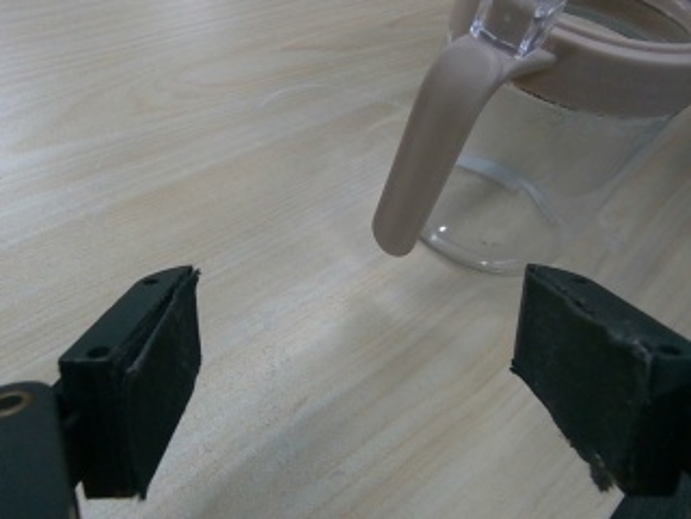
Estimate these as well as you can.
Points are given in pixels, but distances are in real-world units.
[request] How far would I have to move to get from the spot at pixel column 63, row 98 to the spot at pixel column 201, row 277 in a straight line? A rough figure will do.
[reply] about 13 cm
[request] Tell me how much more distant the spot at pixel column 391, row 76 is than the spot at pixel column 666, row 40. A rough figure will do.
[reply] about 12 cm
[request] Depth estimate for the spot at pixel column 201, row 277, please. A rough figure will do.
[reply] about 17 cm
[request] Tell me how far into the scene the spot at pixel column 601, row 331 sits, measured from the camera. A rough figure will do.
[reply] about 8 cm
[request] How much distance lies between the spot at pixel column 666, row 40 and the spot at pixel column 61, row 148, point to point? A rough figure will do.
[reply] about 24 cm
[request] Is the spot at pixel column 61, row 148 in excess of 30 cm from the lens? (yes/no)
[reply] no
